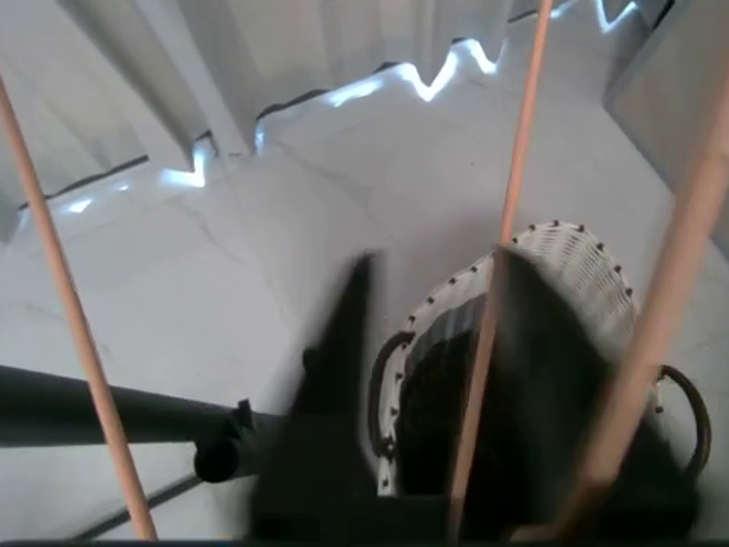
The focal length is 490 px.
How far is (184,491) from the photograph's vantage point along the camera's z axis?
3.132 ft

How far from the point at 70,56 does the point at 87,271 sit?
445mm

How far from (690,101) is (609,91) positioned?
0.218m

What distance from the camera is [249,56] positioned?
102.3 centimetres

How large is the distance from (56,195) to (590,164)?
1.242 meters

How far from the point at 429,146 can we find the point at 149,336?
75.2cm

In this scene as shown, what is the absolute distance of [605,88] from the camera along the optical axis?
1.203 meters

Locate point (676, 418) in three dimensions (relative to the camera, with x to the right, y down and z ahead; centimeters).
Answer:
(62.7, 29.2, 93.5)

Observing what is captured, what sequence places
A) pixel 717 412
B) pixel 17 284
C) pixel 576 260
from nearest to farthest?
pixel 576 260, pixel 717 412, pixel 17 284

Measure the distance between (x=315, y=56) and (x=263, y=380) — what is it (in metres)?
0.711

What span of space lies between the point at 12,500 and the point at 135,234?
1.859ft

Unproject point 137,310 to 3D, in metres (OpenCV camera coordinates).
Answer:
(-0.479, 0.079, 1.077)

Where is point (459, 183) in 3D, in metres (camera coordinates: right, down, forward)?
(0.223, -0.210, 1.134)

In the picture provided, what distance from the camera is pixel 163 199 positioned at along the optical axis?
1156 mm

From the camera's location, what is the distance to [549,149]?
115.2 centimetres

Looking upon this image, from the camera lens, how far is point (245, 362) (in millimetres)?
1030

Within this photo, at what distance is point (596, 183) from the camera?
1117mm

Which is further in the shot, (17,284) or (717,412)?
(17,284)

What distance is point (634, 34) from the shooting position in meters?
1.242

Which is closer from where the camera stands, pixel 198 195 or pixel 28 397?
pixel 28 397

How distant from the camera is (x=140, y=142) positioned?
3.616 feet

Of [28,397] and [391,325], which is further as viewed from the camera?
[391,325]

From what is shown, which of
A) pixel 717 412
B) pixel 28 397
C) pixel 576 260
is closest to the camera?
pixel 28 397
